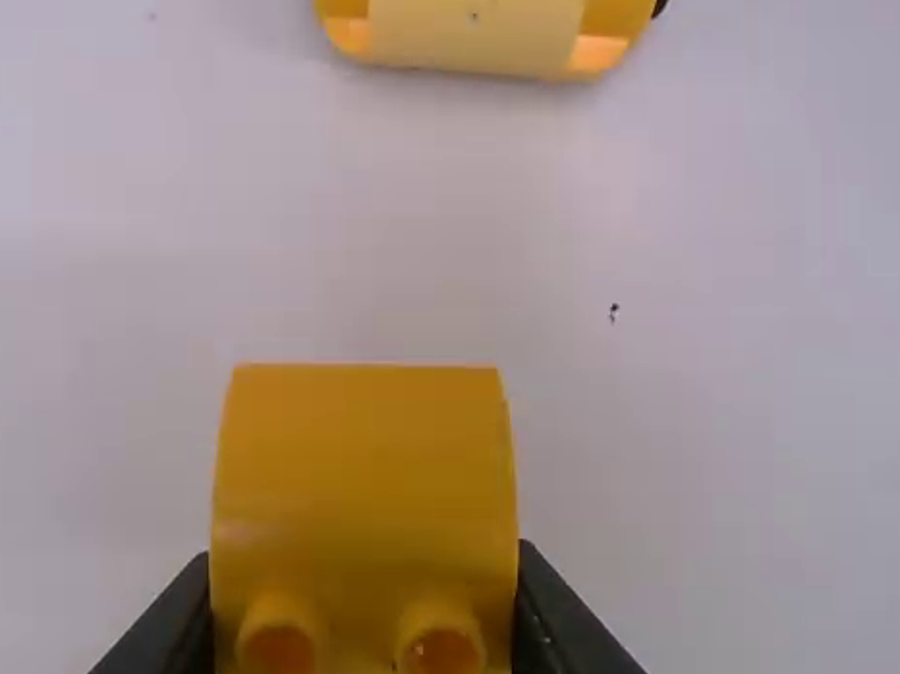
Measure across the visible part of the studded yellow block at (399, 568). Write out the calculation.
Real size ≈ 3.2 cm
Edge pixels: (211, 568), (516, 568)
Size in the image = 516 − 211 = 305 px
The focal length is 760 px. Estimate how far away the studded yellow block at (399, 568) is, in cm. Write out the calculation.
Depth = focal length × real size / size in the image = 760 × 3.2 / 305 = 8.0 cm
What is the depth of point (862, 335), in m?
0.142
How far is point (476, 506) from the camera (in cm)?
7.9
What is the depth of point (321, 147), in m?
0.151
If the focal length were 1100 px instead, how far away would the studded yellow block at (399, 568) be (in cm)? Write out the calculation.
Depth = focal length × real size / size in the image = 1100 × 3.2 / 305 = 11.5 cm
